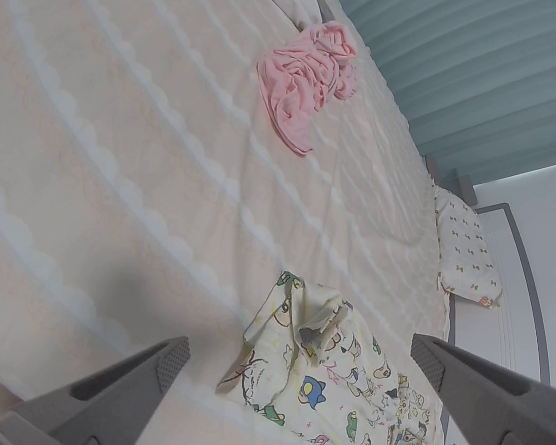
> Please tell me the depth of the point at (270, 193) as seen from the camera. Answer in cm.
around 26.7 centimetres
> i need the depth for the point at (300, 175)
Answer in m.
around 0.314 metres
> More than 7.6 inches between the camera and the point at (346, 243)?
yes
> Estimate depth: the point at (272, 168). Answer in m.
around 0.280 metres
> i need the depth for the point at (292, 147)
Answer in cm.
around 31.2 centimetres
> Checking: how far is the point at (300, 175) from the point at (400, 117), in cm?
around 102.4 centimetres
